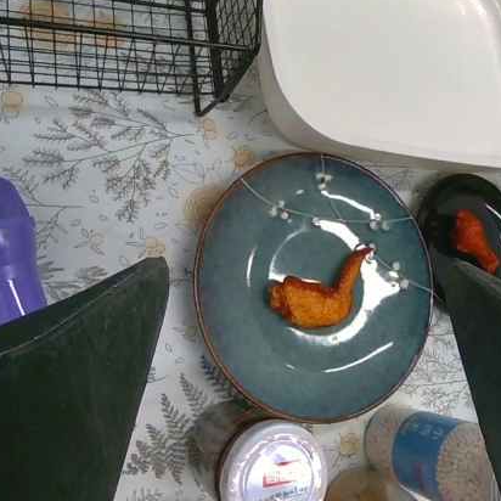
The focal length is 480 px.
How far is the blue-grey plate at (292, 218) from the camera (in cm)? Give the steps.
True size ≈ 20.8 cm
Opposite edges: (313, 153), (313, 421)
Apparent size = 421 - 153 = 268 px
Distance from the camera = focal length × true size / apparent size = 480 × 20.8 / 268 = 37.3 cm
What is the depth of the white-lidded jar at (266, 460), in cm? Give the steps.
True size ≈ 5.9 cm
Opposite edges: (223, 460), (325, 460)
Apparent size = 325 - 223 = 102 px
Distance from the camera = focal length × true size / apparent size = 480 × 5.9 / 102 = 27.8 cm
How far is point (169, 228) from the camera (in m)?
0.36
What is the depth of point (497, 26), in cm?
57.2
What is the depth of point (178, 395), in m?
0.34
